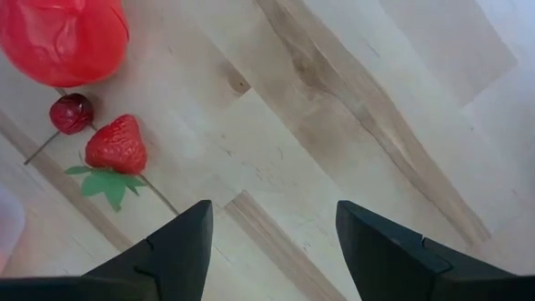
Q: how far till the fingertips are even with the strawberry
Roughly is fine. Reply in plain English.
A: It's 5 centimeters.
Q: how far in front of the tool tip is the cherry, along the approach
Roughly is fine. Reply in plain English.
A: I'd say 6 centimeters.
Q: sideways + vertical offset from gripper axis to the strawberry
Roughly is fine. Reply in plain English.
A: Slide 8 centimeters left and 1 centimeter up.
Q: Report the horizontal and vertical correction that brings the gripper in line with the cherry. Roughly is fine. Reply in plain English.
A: Approximately 11 centimeters left and 2 centimeters up.
